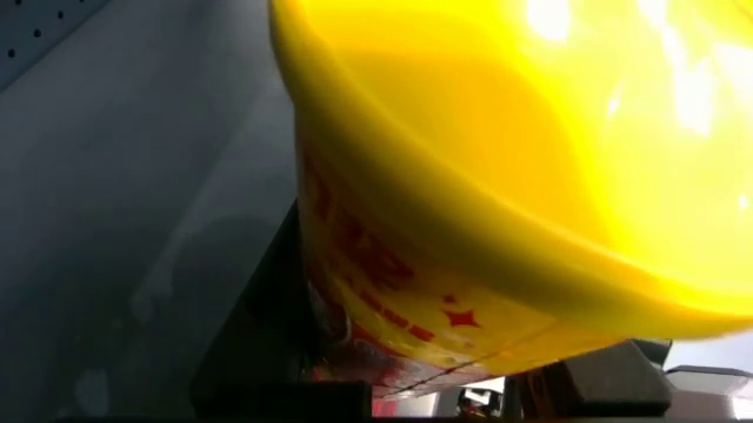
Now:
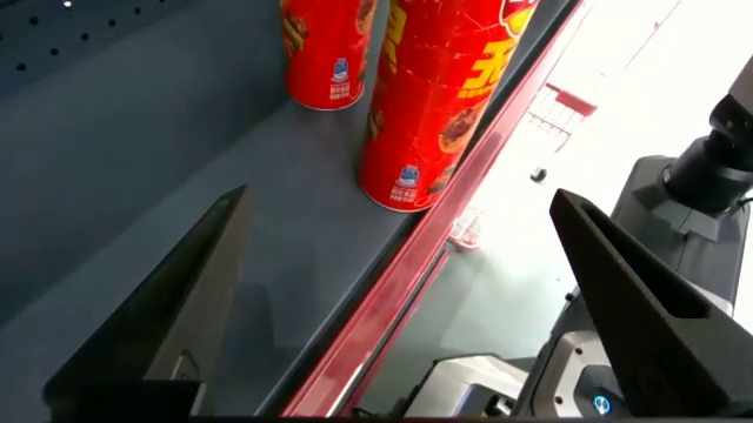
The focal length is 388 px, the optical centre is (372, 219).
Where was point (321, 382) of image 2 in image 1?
out of view
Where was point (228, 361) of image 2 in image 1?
out of view
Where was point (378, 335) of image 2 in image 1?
out of view
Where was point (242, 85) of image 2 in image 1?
[60, 259]
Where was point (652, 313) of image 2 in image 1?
on the gripper
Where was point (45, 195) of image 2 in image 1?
out of view
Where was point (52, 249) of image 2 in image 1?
out of view
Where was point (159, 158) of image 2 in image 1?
out of view
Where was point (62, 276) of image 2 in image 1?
out of view
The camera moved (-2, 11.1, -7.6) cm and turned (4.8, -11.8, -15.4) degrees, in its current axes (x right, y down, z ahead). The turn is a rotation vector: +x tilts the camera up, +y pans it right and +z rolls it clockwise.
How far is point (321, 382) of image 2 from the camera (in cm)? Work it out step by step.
Same point in image 1: out of view, so can't triangulate
Depth ~ 21.4 cm
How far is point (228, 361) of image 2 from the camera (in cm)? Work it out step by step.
Same point in image 1: out of view, so can't triangulate
Depth ~ 20.7 cm
